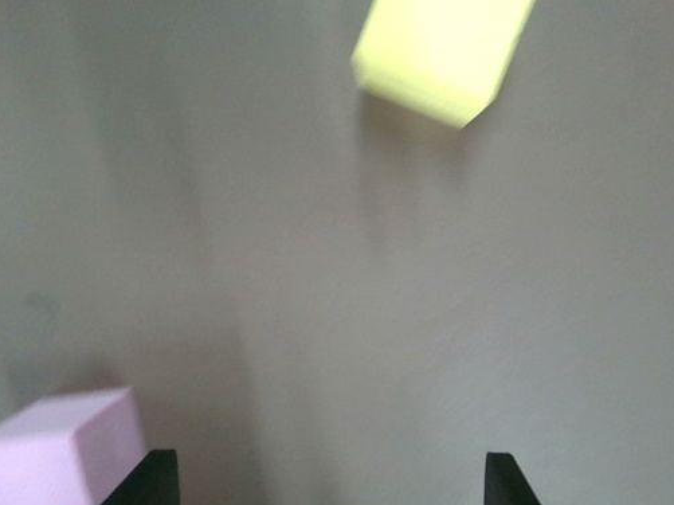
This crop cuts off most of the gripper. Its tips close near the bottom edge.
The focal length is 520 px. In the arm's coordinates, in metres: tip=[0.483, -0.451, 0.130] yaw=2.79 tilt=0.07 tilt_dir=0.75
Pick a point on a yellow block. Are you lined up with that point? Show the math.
Yellow block: at (447, 16)
Where the gripper would land: (353, 357)
Gap right in the picture ≈ 0.045 m
Gap up in the picture ≈ 0.161 m
Picture right, in the arm's axes = (cos(yaw), sin(yaw)) = (cos(2.79), sin(2.79)) = (-0.939, 0.344)
Picture up, in the arm's axes = (-sin(yaw), cos(yaw)) = (-0.344, -0.939)
Move = gap right · picture right + gap up · picture up = 0.045 · (-0.939, 0.344) + 0.161 · (-0.344, -0.939) = (-0.098, -0.136) m
Goal = tip + move = (0.483, -0.451) + (-0.098, -0.136) = (0.385, -0.587) m
Distance to move = √((-0.098)² + (-0.136)²) = 0.168 m
Lined up (within 0.02 m)? 0.168 ≥ 0.02, so no
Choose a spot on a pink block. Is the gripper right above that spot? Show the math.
Pink block: at (54, 460)
Where the gripper would land: (353, 357)
Gap right in the picture ≈ -0.144 m
Gap up in the picture ≈ -0.032 m
Picture right, in the arm's axes = (cos(yaw), sin(yaw)) = (cos(2.79), sin(2.79)) = (-0.939, 0.344)
Picture up, in the arm's axes = (-sin(yaw), cos(yaw)) = (-0.344, -0.939)
Move = gap right · picture right + gap up · picture up = -0.144 · (-0.939, 0.344) + (-0.032) · (-0.344, -0.939) = (0.146, -0.019) m
Goal = tip + move = (0.483, -0.451) + (0.146, -0.019) = (0.629, -0.470) m
Distance to move = √(0.146² + (-0.019)²) = 0.147 m
Lined up (within 0.02 m)? 0.147 ≥ 0.02, so no
